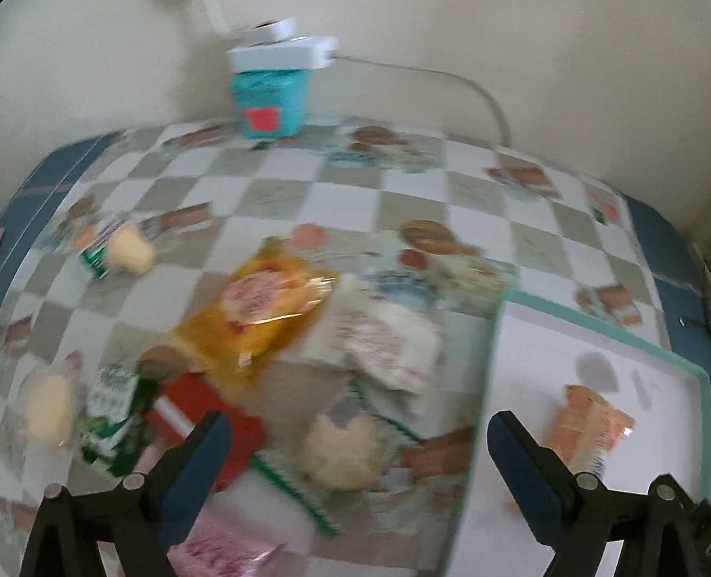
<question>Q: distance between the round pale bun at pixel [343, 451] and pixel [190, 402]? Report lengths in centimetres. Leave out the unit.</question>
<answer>9.3</answer>
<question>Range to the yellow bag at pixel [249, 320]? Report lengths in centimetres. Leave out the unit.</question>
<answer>18.3</answer>
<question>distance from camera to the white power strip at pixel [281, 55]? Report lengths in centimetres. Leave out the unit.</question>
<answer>27.1</answer>
